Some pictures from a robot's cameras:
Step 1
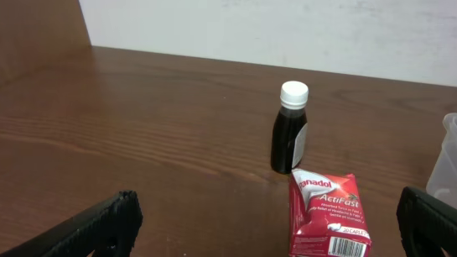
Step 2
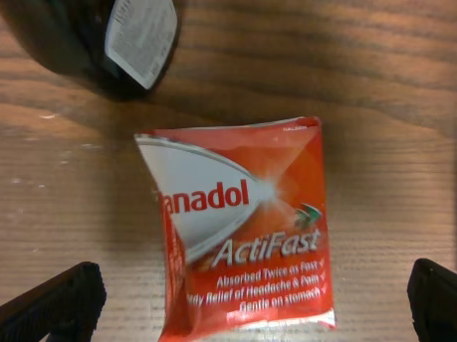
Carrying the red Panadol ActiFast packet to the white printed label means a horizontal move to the left in the frame.
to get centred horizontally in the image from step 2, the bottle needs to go right.
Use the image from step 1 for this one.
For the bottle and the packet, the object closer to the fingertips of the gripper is the packet.
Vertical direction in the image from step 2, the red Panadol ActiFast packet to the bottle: up.
